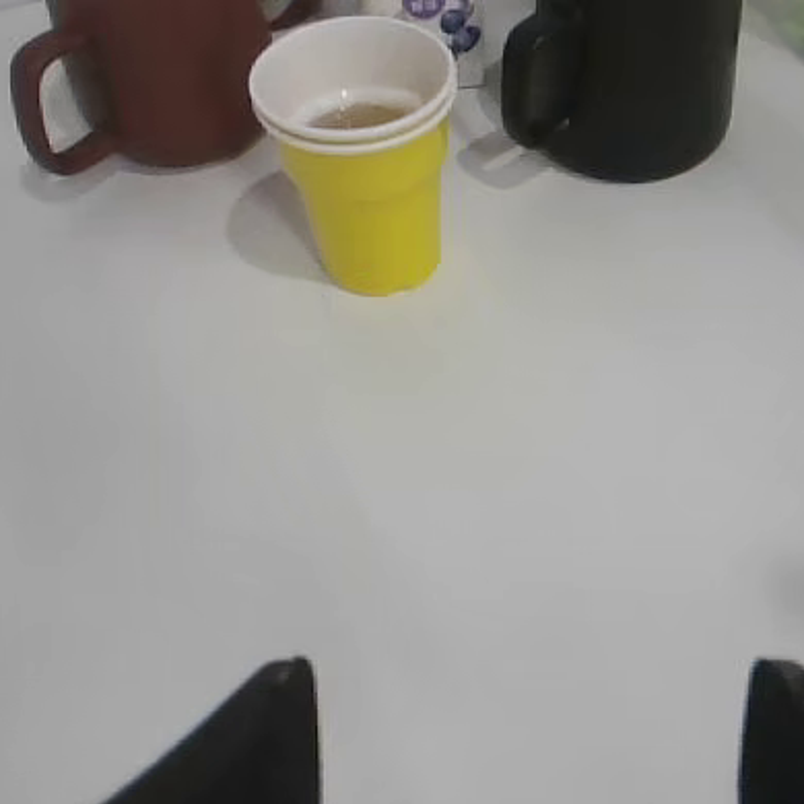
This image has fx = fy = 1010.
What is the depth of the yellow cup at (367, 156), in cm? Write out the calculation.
Physical span ≈ 5.6 cm
Opposite edges: (283, 156), (444, 156)
Apparent span = 444 - 283 = 161 px
Depth = focal length × physical span / apparent span = 1010 × 5.6 / 161 = 35.1 cm
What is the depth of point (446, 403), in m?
0.364
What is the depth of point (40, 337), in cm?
38.9
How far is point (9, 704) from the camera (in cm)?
29.8
